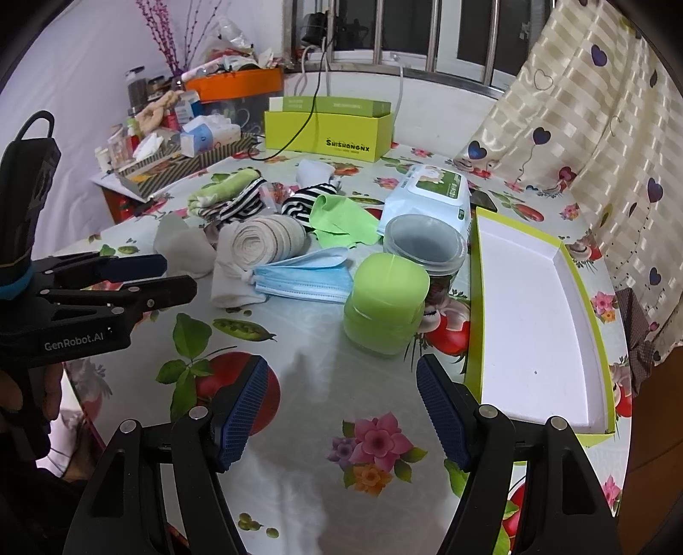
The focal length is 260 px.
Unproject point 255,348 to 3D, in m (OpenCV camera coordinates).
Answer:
(-0.065, 0.045, 0.192)

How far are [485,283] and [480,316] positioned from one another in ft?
0.269

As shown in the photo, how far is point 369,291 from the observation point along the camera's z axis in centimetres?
15.8

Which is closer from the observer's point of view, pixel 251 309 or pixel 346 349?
pixel 346 349

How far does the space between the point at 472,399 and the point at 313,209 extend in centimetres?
24.6

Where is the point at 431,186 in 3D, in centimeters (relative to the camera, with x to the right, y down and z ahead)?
(10.1, -11.5, 26.3)

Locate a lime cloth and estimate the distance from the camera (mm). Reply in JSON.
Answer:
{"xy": [342, 224], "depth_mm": 293}

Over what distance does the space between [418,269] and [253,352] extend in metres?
0.136

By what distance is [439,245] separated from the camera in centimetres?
20.3

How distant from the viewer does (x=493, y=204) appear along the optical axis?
1.266 ft

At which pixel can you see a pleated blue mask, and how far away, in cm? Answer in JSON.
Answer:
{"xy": [303, 277], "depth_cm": 21.0}

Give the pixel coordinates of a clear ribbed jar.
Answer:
(427,252)

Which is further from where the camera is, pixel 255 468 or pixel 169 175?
pixel 169 175

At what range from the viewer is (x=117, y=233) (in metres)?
0.303

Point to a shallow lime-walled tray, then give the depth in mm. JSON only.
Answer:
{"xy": [534, 316], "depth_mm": 222}

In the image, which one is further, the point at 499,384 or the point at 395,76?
the point at 395,76

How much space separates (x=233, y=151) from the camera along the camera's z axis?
51.8cm

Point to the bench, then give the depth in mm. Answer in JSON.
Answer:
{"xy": [325, 376], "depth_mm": 181}

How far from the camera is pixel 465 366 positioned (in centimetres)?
18.7

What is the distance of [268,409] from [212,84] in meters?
0.775

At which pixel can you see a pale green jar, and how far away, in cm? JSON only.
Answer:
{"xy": [384, 303], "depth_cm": 15.2}

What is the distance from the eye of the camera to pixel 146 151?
0.515 meters

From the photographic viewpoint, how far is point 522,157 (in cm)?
43.3
